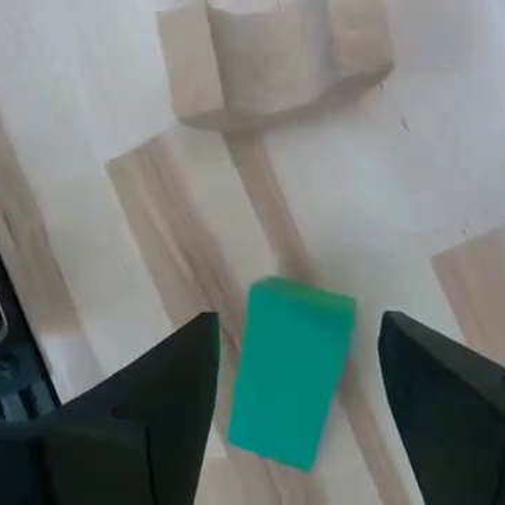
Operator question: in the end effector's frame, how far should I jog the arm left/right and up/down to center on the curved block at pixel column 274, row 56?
0.6 centimeters to the left, 6.3 centimeters up
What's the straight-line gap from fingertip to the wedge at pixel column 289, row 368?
2.2 centimeters
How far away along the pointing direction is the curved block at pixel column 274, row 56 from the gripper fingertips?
3.4 centimeters
